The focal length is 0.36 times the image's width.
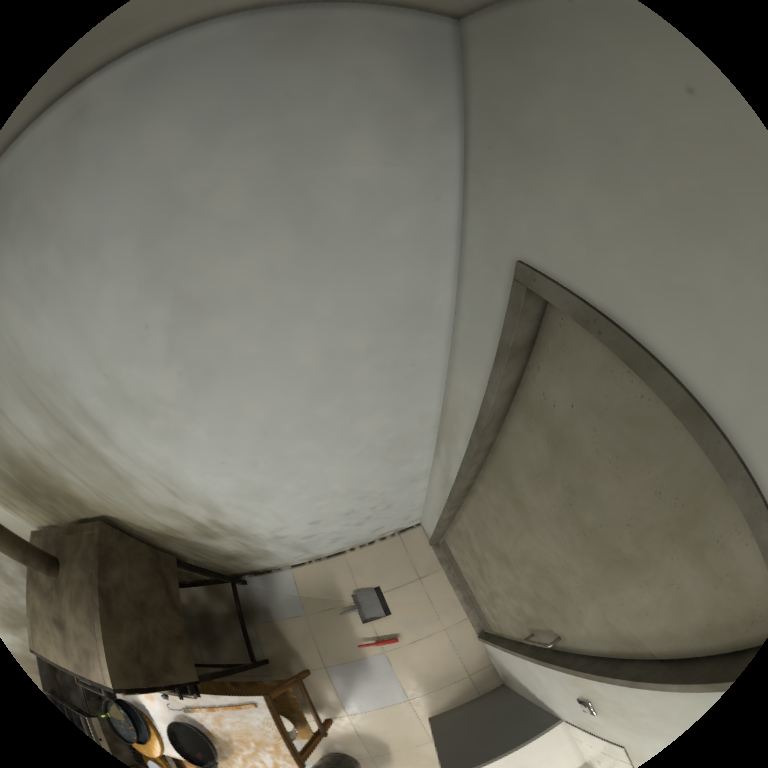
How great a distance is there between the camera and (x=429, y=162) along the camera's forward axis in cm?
39.6

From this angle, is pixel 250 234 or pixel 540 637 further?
pixel 540 637

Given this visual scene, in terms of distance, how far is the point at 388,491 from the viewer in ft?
4.223

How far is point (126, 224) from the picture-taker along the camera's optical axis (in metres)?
0.261

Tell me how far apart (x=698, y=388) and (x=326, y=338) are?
65.0 cm

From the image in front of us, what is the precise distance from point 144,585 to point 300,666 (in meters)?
1.305

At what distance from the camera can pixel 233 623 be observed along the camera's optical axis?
1.356 metres

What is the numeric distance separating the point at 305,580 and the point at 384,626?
0.684m

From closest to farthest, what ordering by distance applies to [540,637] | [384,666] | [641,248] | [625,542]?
[641,248]
[625,542]
[540,637]
[384,666]

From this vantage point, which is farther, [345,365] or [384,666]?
[384,666]

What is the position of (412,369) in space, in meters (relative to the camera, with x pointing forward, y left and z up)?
(0.760, -0.078, 0.040)

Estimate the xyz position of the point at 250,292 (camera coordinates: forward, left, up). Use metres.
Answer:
(0.454, 0.247, 0.169)

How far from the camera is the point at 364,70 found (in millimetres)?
238

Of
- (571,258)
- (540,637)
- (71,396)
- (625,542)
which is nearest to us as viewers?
(571,258)

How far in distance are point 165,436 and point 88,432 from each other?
26.4 cm

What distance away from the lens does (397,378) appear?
762 mm

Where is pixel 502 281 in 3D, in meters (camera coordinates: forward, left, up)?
(0.467, -0.224, 0.193)

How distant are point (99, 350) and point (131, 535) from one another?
3.735 ft

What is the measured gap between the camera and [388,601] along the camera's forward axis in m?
1.562

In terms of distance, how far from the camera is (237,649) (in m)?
1.198

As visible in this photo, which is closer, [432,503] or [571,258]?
[571,258]

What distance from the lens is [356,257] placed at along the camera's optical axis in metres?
0.490

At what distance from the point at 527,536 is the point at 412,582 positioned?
138.3cm
